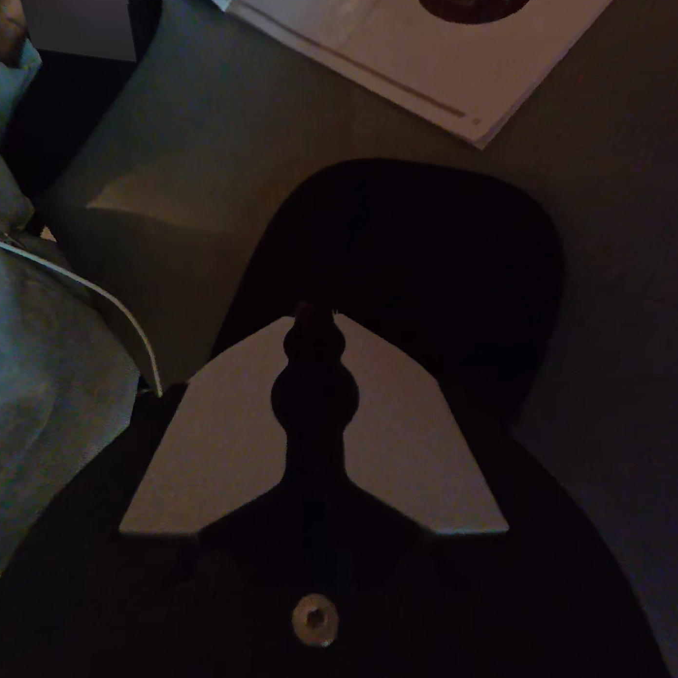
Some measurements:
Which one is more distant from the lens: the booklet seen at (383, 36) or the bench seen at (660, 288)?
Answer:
the booklet
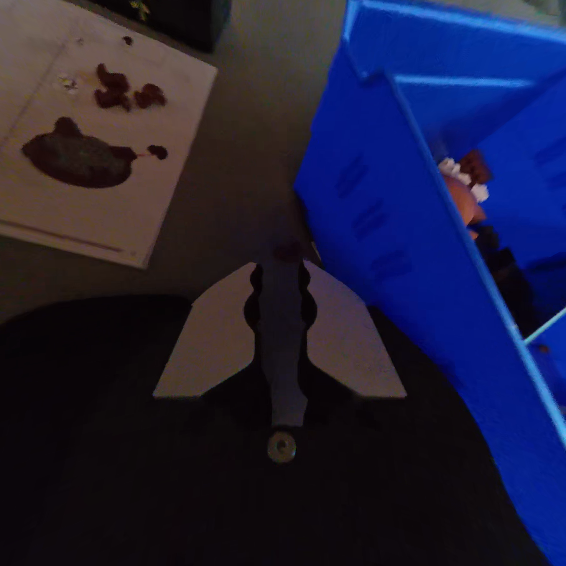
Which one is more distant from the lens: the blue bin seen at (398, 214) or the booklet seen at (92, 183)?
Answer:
the booklet
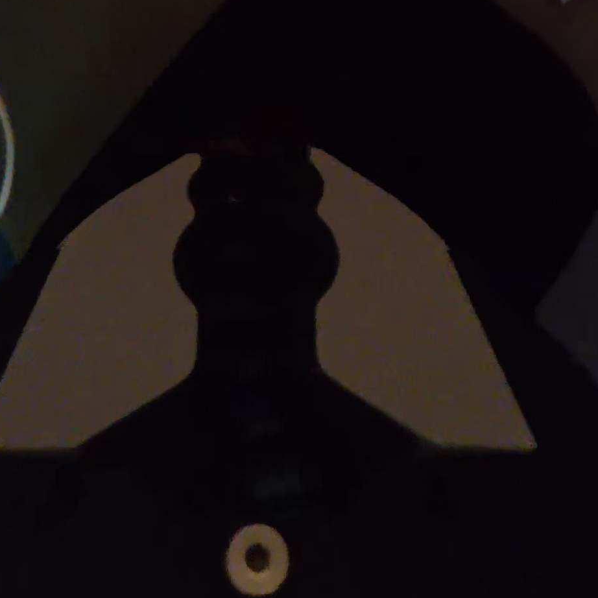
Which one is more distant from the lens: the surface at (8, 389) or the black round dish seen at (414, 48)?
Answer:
the black round dish seen at (414, 48)
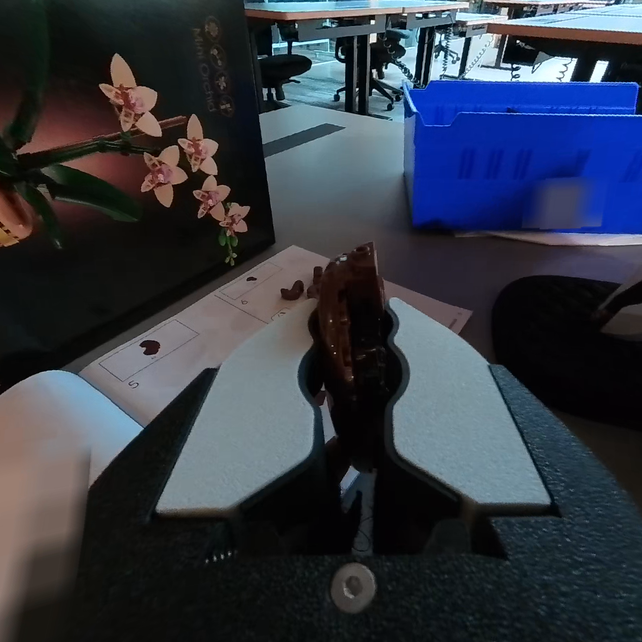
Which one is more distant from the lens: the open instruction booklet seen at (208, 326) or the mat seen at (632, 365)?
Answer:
the open instruction booklet
